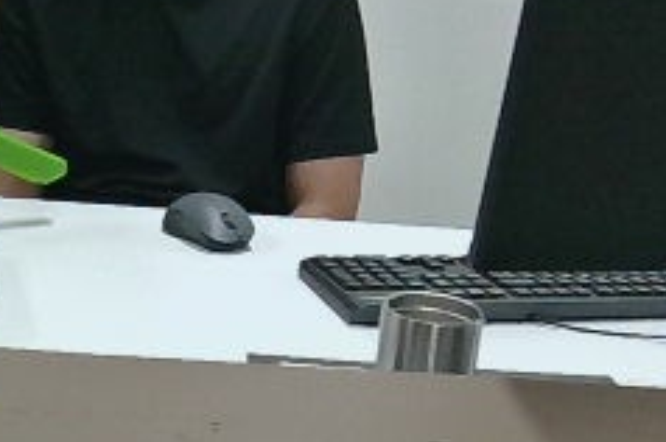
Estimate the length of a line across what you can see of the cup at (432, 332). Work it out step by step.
Physical size ≈ 5.3 cm
Edges: (381, 329), (479, 336)
Apparent size = √((479 − 381)² + (336 − 329)²) = 98 px
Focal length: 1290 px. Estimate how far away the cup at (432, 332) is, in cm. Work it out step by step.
Depth = focal length × physical size ÷ apparent size = 1290 × 5.3 ÷ 98 = 69.8 cm
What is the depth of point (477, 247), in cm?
74.1
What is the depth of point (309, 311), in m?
1.06
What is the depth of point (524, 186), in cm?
72.4
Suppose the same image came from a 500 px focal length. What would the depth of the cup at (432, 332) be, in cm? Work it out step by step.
Depth = focal length × physical size ÷ apparent size = 500 × 5.3 ÷ 98 = 27.0 cm
